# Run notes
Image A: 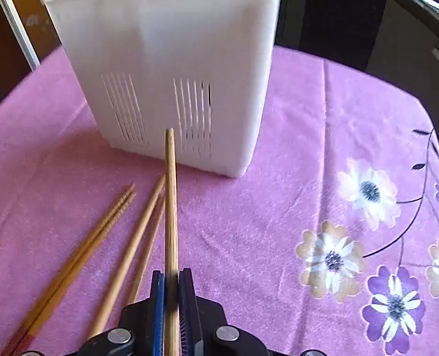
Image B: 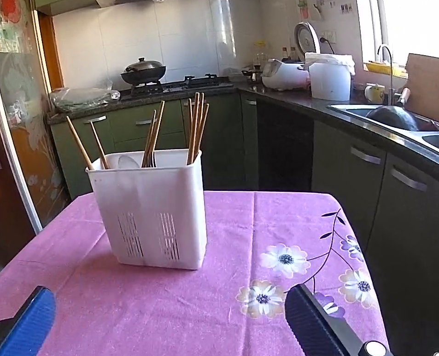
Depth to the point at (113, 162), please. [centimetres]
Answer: 38.0 centimetres.
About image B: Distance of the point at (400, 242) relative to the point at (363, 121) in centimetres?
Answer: 39.2 centimetres.
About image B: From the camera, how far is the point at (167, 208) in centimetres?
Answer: 33.8 centimetres.
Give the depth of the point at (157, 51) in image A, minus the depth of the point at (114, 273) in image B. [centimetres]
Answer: -23.5 centimetres.
